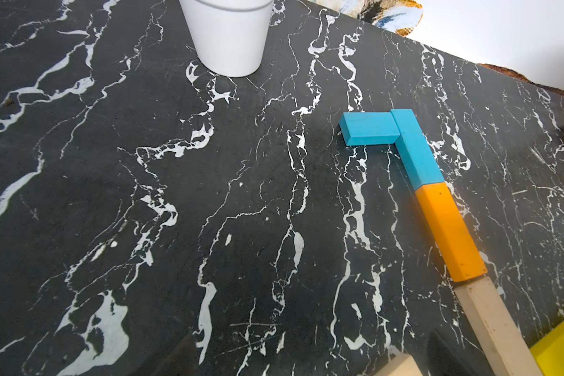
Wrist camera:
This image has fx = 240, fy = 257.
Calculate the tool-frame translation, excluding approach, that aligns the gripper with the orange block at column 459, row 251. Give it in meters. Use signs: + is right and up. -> [+0.129, -0.040]
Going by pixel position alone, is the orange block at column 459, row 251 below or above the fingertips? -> above
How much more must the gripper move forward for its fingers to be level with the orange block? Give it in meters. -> 0.107
